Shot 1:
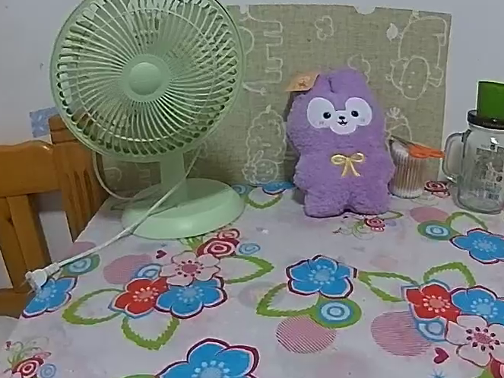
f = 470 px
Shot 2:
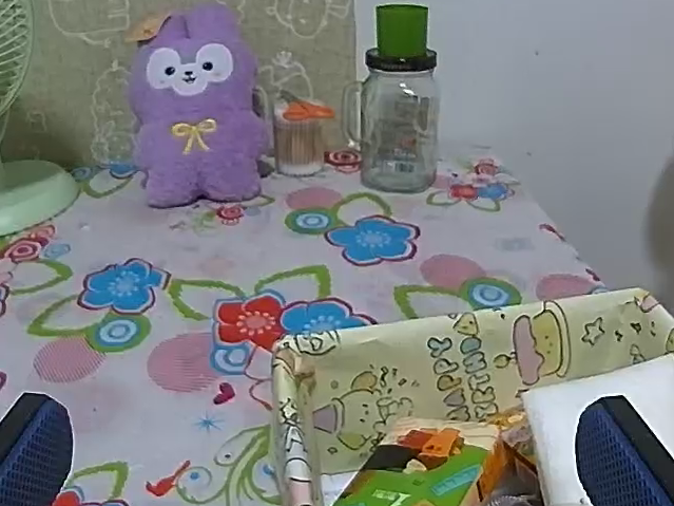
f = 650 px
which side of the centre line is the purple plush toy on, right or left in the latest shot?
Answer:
left
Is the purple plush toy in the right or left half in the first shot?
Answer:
right
